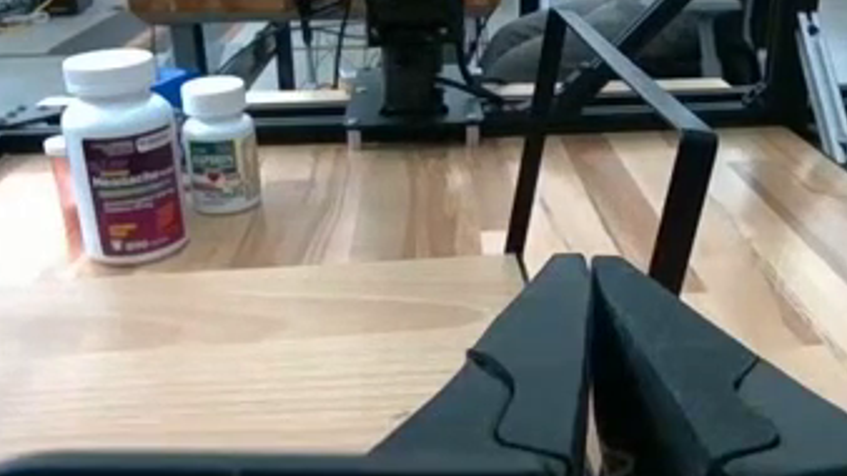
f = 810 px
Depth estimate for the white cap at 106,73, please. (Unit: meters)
0.48
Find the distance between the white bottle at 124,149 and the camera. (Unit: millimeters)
491
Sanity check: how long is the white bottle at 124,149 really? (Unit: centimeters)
13
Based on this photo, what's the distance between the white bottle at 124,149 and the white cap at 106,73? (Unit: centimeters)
5
